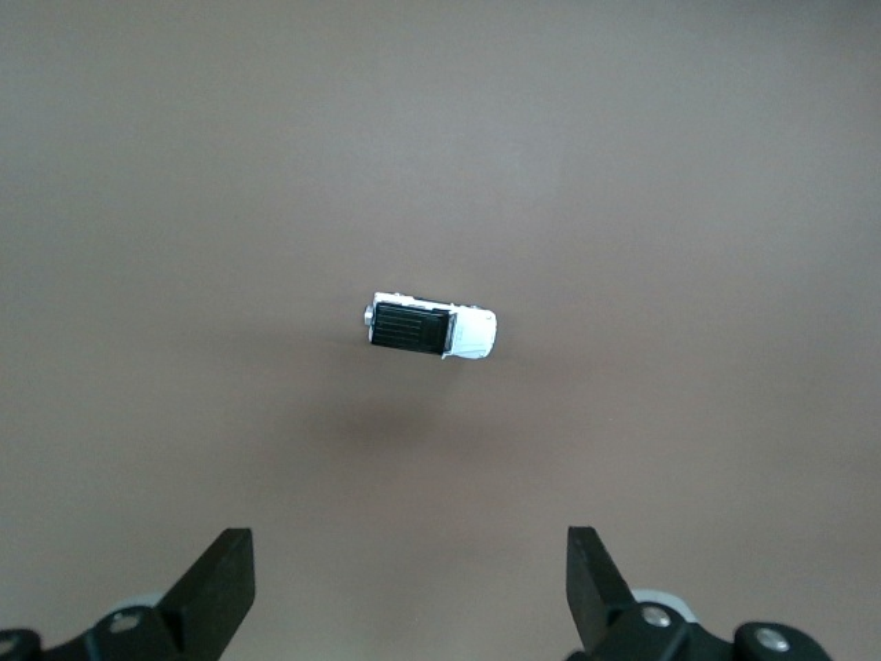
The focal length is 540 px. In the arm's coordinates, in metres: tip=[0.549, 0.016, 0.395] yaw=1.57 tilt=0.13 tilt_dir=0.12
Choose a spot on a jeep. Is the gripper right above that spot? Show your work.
Jeep: at (434, 325)
Spot straight below the gripper: (427, 324)
Offset right in the picture ≈ 0.006 m
Offset up in the picture ≈ -0.001 m
Picture right, in the arm's axes = (cos(yaw), sin(yaw)) = (cos(1.57), sin(1.57)) = (0.001, 1.000)
Picture up, in the arm's axes = (-sin(yaw), cos(yaw)) = (-1.000, 0.001)
Move = offset right · picture right + offset up · picture up = 0.006 · (0.001, 1.000) + (-0.001) · (-1.000, 0.001) = (0.001, 0.006) m
Goal = tip + move = (0.549, 0.016) + (0.001, 0.006) = (0.550, 0.022) m
Distance to move = √(0.001² + 0.006²) = 0.006 m
Lined up (within 0.02 m)? 0.006 < 0.02, so yes
